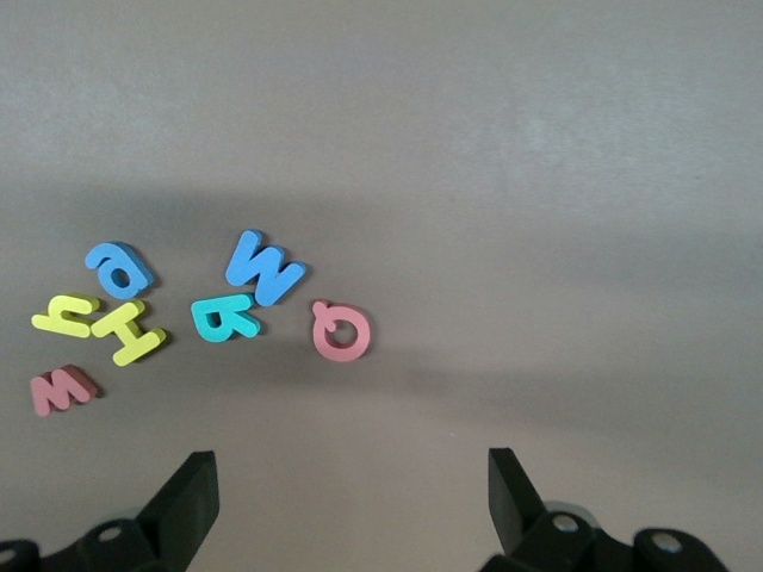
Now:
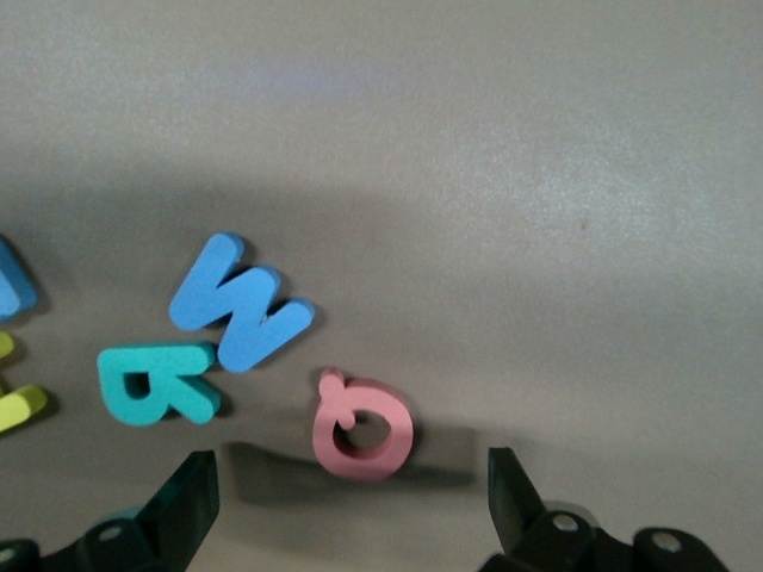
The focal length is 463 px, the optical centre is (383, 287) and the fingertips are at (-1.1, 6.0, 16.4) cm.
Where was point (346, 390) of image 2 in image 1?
[328, 309]
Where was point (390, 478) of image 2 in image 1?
[362, 359]
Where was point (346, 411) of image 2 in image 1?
[330, 321]
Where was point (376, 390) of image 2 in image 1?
[346, 308]
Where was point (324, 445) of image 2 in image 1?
[320, 341]
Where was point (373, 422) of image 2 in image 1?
[347, 327]
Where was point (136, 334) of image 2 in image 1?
[209, 292]
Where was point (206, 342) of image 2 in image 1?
[248, 292]
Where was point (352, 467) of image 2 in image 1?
[337, 353]
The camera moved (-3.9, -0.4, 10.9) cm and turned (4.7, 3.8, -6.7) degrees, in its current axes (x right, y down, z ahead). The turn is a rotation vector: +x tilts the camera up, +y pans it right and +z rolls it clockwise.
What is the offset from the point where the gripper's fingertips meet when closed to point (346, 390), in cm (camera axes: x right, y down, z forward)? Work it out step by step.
Match in image 1: (328, 309)
Lens distortion: small
Without the rotation = (328, 309) rotated by (-4.7, -3.8, 6.7) degrees = (292, 339)
Shift in x = 292 − 346 = -54 px
Pixels from centre = 292 − 383 = -91 px
Depth = (focal length × move right − pixels from centre × move ahead) ÷ shift = (463 × (-3.9) − (-91) × 10.9) ÷ (-54) = (-1805.7 − (-991.9)) ÷ (-54) = -813.8 ÷ (-54) = 15.1 cm
Right of the camera = (x − centre x) × depth ÷ focal length = (346 − 383) × 15.1 ÷ 463 = -1.2 cm
Down from the camera = (y − centre y) × depth ÷ focal length = (390 − 287) × 15.1 ÷ 463 = 3.4 cm
From the fingertips = (right, down, depth) − fingertips = (-1.2, 3.4, 15.1) − (-1.1, 6.0, 16.4) = (-0.1, -2.6, -1.3) cm
Between the fingers? no
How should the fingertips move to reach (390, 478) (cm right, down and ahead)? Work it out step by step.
Match in image 1: (362, 359)
Lens distortion: small
Without the rotation = (362, 359) rotated by (-4.7, -3.8, 6.7) degrees = (320, 394)
Shift in y = 394 − 478 = -84 px
Pixels from centre = 394 − 287 = 107 px
Depth = (focal length × move down − pixels from centre × move ahead) ÷ shift = (463 × (-0.4) − 107 × 10.9) ÷ (-84) = (-185.2 − 1166.3) ÷ (-84) = -1351.5 ÷ (-84) = 16.1 cm
Right of the camera = (x − centre x) × depth ÷ focal length = (390 − 383) × 16.1 ÷ 463 = 0.2 cm
Down from the camera = (y − centre y) × depth ÷ focal length = (478 − 287) × 16.1 ÷ 463 = 6.6 cm
From the fingertips = (right, down, depth) − fingertips = (0.2, 6.6, 16.1) − (-1.1, 6.0, 16.4) = (1.3, 0.6, -0.3) cm
Between the fingers? yes
